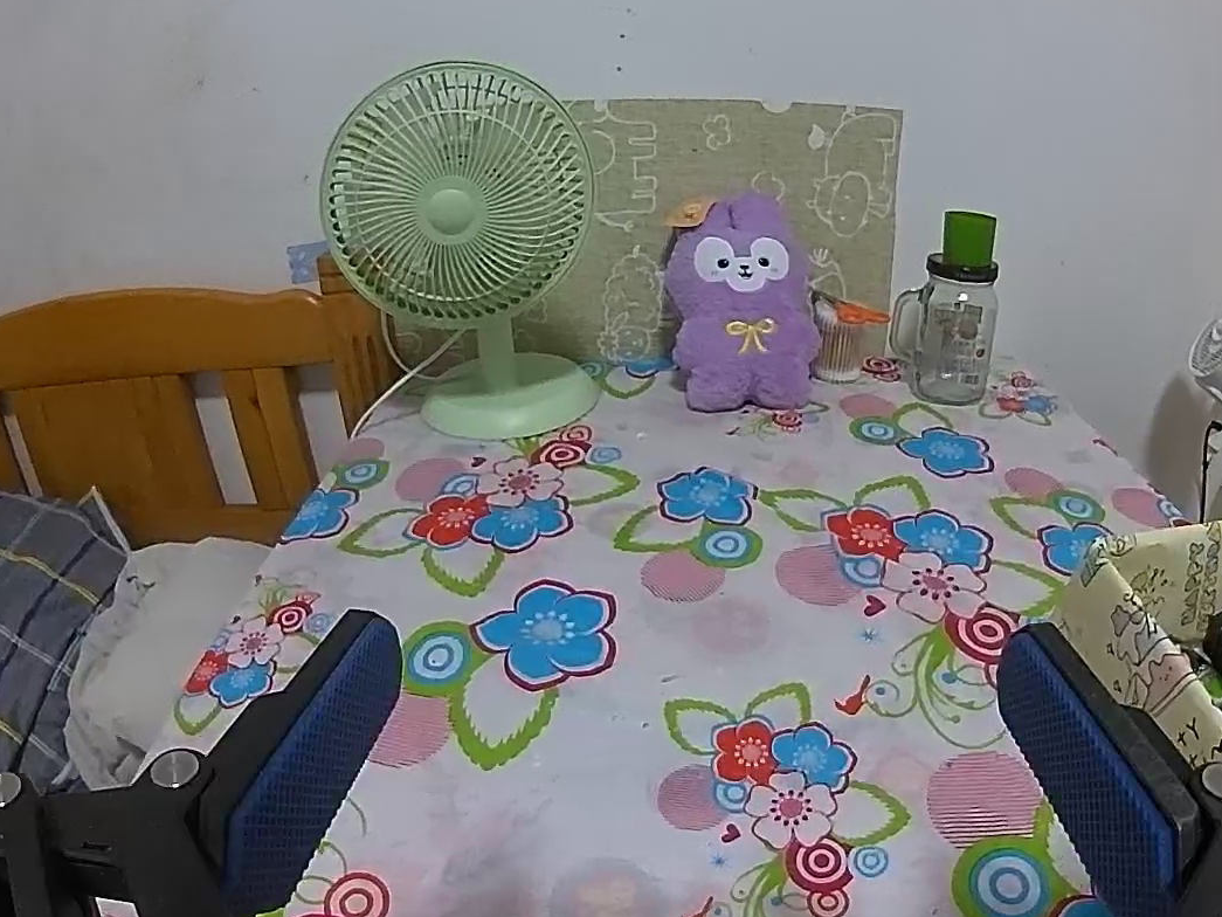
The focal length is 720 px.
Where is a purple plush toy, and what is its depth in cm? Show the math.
Position in the image: (736, 273)
Opposite edges: (680, 311), (809, 296)
Size in the image = √((809 - 680)² + (311 - 296)²) = 130 px
Physical size ≈ 12.6 cm
Depth = focal length · physical size / size in the image = 720 · 12.6 / 130 = 69.8 cm
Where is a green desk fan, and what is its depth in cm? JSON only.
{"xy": [456, 193], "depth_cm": 48.9}
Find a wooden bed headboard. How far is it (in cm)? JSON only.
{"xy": [92, 378], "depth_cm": 70.7}
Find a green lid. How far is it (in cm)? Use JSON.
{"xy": [964, 229], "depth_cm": 63.4}
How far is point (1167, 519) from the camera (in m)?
0.49
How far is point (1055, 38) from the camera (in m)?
0.68
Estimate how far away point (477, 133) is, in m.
0.49
